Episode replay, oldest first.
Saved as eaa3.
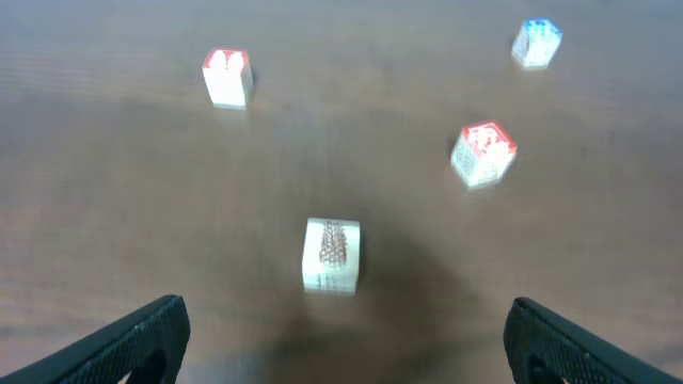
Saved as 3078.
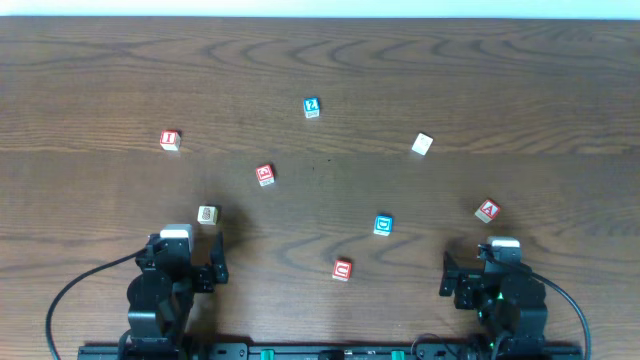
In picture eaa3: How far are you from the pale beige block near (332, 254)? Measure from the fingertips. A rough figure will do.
0.09m
